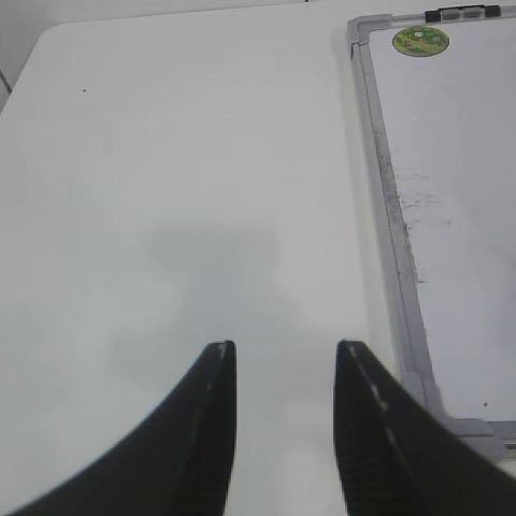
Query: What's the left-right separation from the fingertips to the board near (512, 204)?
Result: Right: 17 centimetres
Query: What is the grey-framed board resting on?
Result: It is lying on a white tabletop.
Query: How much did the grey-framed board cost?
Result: Can't tell from the photo.
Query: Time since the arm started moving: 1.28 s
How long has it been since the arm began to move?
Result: It has been 1.28 s since the arm started moving.
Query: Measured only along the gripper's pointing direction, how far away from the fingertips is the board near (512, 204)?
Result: 29 centimetres
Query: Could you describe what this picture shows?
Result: A dark two-fingered gripper hovers over a plain white surface, with a scuffed grey-framed white board lying at the right.
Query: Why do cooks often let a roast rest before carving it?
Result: Resting helps the meat hold on to its juices when it is cut.
